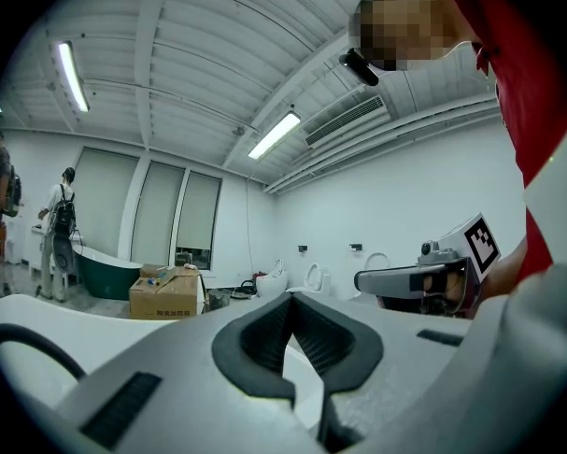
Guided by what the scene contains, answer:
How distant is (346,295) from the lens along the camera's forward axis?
208.7 centimetres

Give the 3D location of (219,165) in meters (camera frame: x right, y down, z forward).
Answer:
(-1.465, -1.379, 2.894)

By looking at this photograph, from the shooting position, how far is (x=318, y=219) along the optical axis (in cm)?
278.8

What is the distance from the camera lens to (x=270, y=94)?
58.09 inches

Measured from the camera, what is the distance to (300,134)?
2216 millimetres

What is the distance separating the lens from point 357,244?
6.709 feet

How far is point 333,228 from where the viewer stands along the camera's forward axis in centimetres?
248.7

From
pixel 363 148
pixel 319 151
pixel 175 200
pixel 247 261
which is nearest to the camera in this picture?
pixel 363 148

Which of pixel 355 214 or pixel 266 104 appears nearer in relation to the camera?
pixel 266 104

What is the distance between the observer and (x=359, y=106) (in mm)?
1334

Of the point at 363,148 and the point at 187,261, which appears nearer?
the point at 363,148

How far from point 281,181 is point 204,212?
1.909 m

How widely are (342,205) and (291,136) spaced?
1538 mm

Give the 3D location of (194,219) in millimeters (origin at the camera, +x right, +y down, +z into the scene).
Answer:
(-1956, -148, 2835)

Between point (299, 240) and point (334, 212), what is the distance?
1.042m

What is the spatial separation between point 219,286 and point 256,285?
90.0 centimetres

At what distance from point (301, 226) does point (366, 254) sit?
5.064 ft

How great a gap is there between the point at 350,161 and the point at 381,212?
3.633 ft

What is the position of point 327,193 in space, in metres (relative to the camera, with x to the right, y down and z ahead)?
(0.878, -0.666, 2.704)

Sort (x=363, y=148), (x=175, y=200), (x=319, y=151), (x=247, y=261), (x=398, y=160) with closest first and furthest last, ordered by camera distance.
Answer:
(x=398, y=160)
(x=363, y=148)
(x=319, y=151)
(x=175, y=200)
(x=247, y=261)

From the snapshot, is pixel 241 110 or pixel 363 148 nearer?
pixel 241 110

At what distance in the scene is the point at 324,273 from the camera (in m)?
2.174

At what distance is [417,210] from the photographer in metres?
1.447
